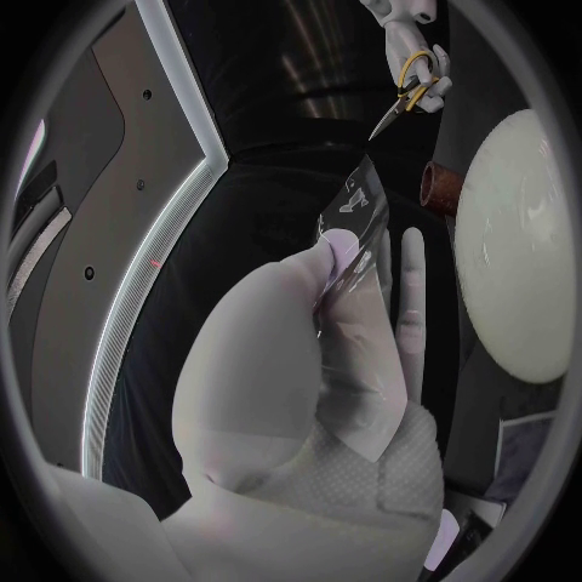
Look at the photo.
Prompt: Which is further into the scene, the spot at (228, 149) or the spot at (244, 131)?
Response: spot at (228, 149)

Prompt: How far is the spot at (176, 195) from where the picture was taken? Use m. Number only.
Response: 1.050

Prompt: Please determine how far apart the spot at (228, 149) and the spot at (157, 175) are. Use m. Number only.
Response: 0.723

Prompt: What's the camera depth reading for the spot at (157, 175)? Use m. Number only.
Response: 0.870

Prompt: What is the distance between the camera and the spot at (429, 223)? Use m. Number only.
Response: 0.585

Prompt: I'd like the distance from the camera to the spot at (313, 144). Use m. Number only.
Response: 1.020

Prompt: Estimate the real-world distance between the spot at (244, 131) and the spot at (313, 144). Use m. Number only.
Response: 0.625

